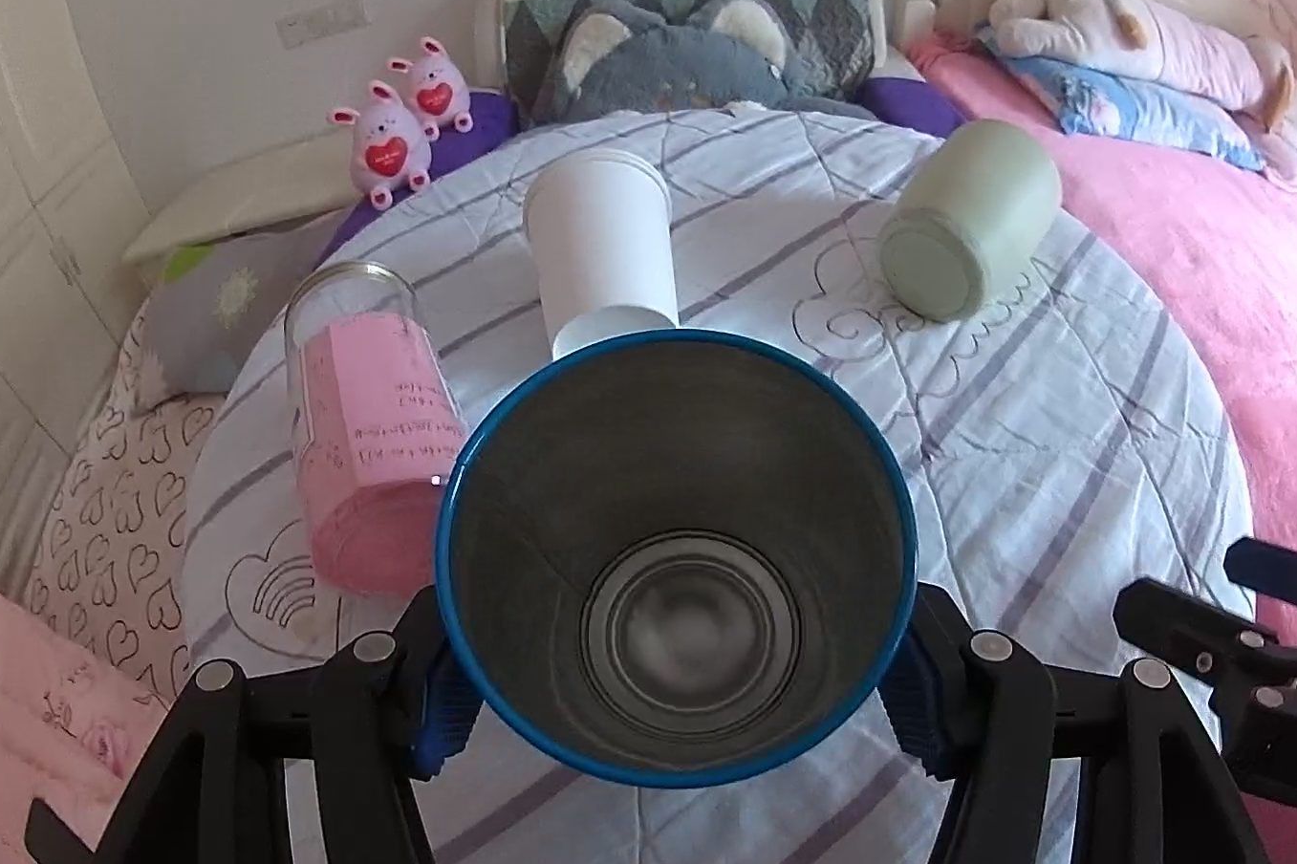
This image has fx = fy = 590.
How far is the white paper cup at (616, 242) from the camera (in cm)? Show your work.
Real size: about 5.9 cm
Endpoints: (536, 261), (669, 231)
Size in the image = sqrt((669 - 536)^2 + (261 - 231)^2) = 136 px
Distance = focal length * real size / size in the image = 590 * 5.9 / 136 = 25.6 cm
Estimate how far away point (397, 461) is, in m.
0.16
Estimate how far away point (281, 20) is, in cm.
96.7
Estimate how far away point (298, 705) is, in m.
0.06
